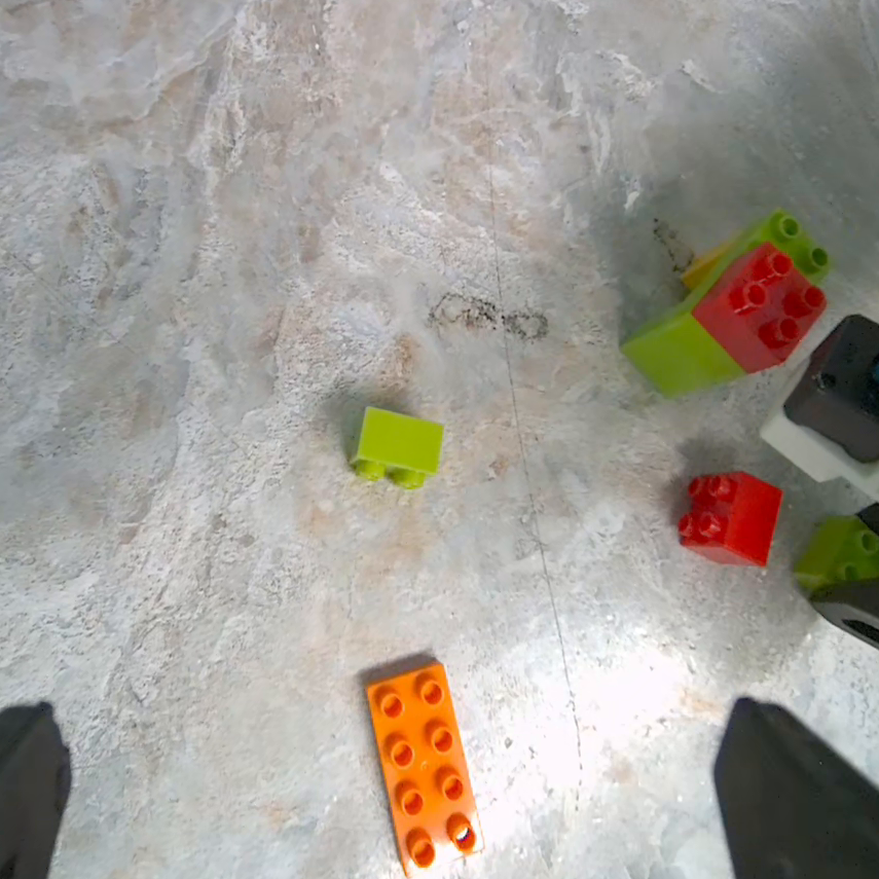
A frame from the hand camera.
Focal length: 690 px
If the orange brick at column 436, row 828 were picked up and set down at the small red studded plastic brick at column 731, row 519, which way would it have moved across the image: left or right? Right.
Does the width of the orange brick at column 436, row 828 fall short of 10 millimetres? No.
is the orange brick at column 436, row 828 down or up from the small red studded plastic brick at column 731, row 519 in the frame Down.
